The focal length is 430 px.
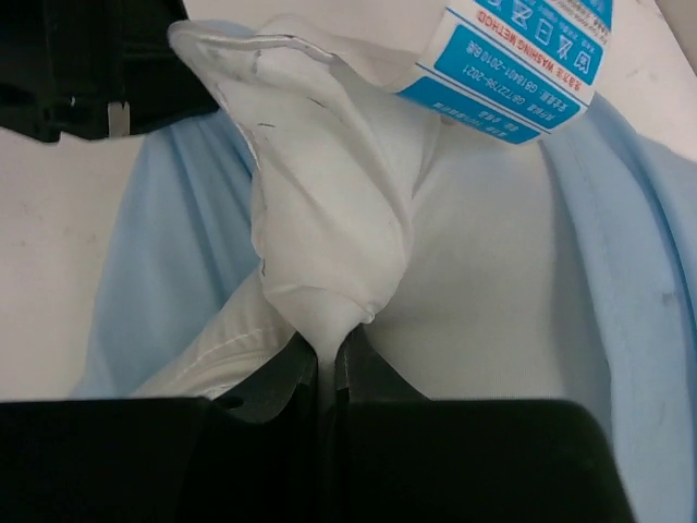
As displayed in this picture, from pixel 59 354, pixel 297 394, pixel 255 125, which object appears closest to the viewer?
pixel 297 394

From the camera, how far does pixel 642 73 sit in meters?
0.411

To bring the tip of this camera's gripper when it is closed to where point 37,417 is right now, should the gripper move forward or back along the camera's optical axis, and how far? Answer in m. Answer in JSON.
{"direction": "back", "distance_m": 0.117}

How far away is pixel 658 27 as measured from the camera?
1.392 feet

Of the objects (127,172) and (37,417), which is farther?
(127,172)

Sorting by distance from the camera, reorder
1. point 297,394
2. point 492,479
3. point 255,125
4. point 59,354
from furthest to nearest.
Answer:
point 59,354 > point 255,125 > point 297,394 > point 492,479

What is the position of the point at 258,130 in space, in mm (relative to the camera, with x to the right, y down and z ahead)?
(-27, -37, 128)

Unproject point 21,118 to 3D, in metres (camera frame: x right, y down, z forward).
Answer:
(-0.088, -0.036, 0.114)

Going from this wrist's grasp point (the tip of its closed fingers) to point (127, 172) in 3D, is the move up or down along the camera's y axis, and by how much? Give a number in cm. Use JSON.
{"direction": "up", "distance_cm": 8.1}

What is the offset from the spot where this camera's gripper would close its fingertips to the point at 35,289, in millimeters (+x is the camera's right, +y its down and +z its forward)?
(-213, 5, 145)

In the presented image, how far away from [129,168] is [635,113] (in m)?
0.447

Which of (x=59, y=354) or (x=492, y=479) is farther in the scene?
(x=59, y=354)

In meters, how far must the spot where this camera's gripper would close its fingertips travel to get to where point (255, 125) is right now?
0.066

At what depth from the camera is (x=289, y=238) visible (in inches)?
5.04

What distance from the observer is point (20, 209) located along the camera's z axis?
302 mm

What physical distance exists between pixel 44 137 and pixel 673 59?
530 mm

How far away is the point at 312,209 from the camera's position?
12.9 centimetres

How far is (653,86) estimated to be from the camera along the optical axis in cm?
41.0

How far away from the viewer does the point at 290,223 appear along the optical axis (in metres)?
0.128

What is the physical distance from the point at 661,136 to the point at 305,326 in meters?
0.437

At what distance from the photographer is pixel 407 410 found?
0.107ft

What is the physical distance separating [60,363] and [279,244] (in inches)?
9.78

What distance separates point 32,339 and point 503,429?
34.5 cm

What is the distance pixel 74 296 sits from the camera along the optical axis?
0.296m

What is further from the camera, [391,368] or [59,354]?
[59,354]

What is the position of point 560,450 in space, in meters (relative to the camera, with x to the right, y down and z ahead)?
(0.015, 0.014, 0.030)
